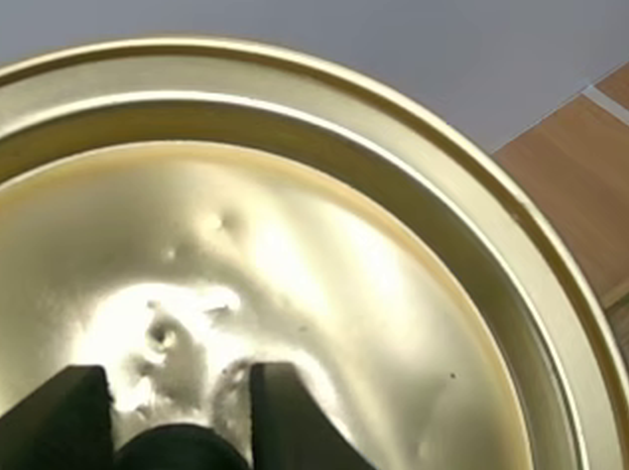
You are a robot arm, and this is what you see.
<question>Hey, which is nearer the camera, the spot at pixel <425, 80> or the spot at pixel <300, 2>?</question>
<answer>the spot at pixel <300, 2></answer>
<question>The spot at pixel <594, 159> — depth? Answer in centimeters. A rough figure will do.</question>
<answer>61 centimetres</answer>
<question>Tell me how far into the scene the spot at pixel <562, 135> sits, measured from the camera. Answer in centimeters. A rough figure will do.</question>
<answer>63 centimetres</answer>
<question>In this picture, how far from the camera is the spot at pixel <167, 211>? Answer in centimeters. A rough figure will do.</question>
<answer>17 centimetres</answer>
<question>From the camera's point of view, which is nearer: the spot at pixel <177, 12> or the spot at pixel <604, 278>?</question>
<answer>the spot at pixel <177, 12></answer>
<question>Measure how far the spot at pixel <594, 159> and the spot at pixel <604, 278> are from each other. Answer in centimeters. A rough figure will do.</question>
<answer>11 centimetres</answer>
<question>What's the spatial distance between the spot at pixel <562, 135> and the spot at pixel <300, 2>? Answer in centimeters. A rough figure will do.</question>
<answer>31 centimetres</answer>
